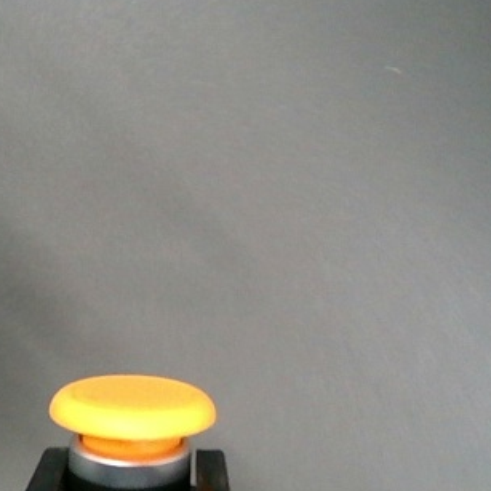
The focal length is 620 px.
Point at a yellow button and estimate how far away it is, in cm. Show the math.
Pixel: (122, 408)
Opposite edges: (50, 407), (215, 407)
Size in pixels = 215 - 50 = 165 px
Actual size ≈ 3.9 cm
Depth = focal length × actual size / size in pixels = 620 × 3.9 / 165 = 14.7 cm
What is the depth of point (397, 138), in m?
0.250
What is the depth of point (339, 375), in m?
0.260
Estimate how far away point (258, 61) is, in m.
0.247
